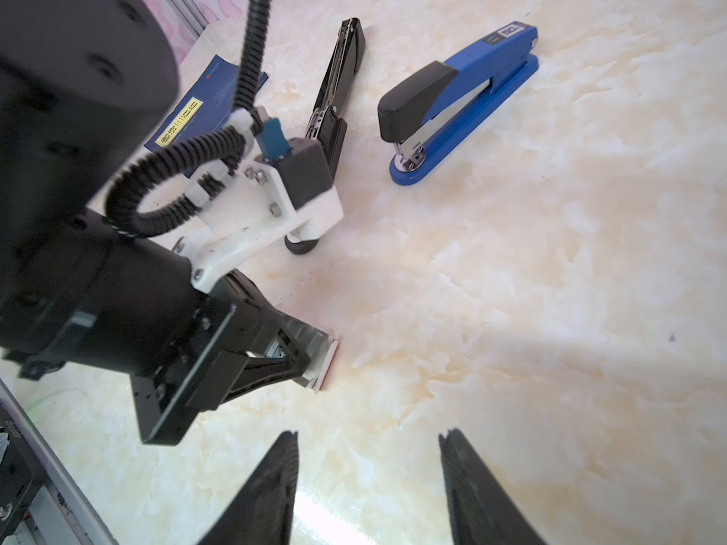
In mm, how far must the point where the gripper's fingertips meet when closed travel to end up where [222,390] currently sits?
75

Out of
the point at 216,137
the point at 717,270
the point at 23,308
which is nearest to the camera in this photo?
the point at 23,308

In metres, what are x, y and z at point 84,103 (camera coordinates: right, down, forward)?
(-0.056, -0.032, 0.062)

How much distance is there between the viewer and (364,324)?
0.23 meters

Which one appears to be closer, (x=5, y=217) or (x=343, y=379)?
(x=5, y=217)

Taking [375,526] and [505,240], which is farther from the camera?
[505,240]

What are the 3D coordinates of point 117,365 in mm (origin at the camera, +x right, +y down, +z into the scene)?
(-103, 37, 129)

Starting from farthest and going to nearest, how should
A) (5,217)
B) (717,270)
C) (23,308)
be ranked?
(717,270) > (23,308) > (5,217)

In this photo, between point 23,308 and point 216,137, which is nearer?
point 23,308

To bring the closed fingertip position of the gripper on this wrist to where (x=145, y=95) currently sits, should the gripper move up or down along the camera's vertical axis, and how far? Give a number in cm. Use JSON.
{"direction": "up", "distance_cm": 9.0}

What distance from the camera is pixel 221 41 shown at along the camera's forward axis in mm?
601

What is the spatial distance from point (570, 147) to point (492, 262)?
0.333ft

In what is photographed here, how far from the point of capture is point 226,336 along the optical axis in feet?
0.41

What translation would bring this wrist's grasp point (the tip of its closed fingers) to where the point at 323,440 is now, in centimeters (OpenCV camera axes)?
(-2.8, 5.9, 11.8)

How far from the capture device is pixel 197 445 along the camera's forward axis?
253 millimetres

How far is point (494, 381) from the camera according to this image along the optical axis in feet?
0.60

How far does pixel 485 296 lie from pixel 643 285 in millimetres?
86

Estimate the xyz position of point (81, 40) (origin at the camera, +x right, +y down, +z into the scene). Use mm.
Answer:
(-59, -46, 65)

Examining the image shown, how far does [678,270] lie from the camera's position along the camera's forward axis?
6.64 inches

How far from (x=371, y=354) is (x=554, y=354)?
0.12m

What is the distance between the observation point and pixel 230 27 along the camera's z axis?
611 mm

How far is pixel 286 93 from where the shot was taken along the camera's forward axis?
1.381ft

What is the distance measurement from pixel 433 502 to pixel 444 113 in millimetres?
262

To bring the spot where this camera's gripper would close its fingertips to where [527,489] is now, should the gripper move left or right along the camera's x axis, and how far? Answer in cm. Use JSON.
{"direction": "right", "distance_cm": 8.6}

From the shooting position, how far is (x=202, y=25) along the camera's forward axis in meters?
0.72

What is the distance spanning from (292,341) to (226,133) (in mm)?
122
